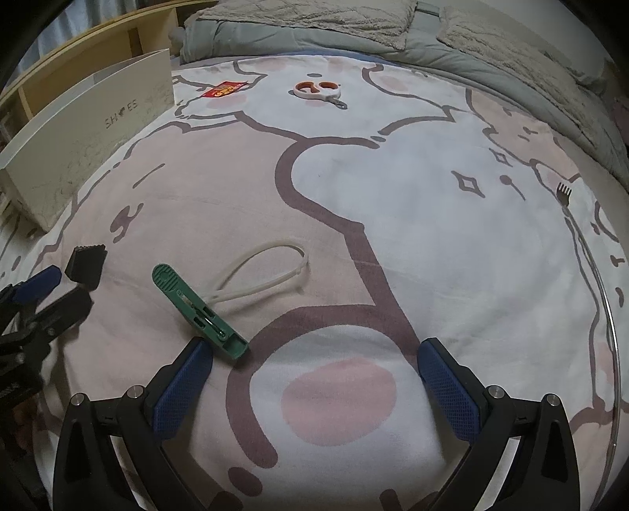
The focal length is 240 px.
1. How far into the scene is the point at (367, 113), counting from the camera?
212 millimeters
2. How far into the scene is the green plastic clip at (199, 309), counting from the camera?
91 millimeters
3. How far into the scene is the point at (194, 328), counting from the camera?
99 millimeters
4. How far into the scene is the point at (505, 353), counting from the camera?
89 millimeters
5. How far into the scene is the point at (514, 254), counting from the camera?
120 millimeters
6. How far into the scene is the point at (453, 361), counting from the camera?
79 millimeters
